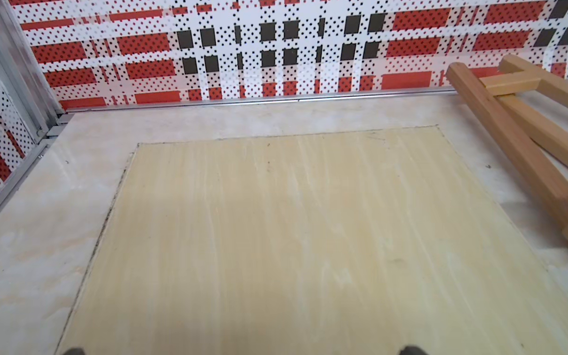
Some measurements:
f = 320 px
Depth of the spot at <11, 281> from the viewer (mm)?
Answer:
Around 218 mm.
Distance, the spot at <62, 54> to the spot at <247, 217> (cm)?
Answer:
Estimated: 35.1 cm.
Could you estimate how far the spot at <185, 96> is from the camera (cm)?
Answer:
Estimated at 45.9 cm.
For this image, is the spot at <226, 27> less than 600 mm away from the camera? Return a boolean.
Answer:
true
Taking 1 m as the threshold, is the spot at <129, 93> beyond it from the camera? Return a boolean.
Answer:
false
